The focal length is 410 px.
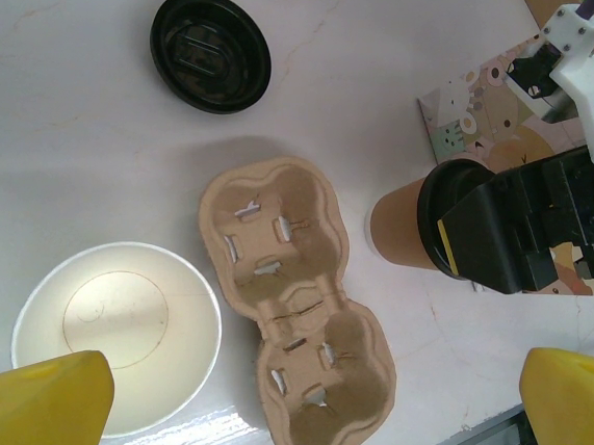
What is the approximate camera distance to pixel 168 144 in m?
0.296

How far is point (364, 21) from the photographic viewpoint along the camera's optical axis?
0.390m

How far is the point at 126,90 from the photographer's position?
11.32 inches

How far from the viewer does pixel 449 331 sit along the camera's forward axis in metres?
0.393

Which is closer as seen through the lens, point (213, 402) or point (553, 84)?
point (553, 84)

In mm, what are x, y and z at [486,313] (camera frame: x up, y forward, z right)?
(-95, 418, 197)

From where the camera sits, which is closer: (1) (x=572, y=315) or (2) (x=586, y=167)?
(2) (x=586, y=167)

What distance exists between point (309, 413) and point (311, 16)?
1.097 ft

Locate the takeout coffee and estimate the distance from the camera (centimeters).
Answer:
(395, 232), 31.7 centimeters

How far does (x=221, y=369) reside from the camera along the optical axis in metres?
0.294

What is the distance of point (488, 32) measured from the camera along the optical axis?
0.471 metres

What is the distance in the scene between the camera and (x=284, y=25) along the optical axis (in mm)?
350

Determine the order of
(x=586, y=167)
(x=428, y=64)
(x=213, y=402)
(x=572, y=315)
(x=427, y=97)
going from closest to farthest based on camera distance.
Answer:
(x=586, y=167), (x=213, y=402), (x=427, y=97), (x=428, y=64), (x=572, y=315)

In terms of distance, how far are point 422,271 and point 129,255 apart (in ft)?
0.896

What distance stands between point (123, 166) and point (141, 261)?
0.085m

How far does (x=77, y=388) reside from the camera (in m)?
0.084

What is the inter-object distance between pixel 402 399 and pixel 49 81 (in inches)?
14.50

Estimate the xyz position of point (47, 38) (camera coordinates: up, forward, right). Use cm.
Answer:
(12.1, 27.0, -16.4)
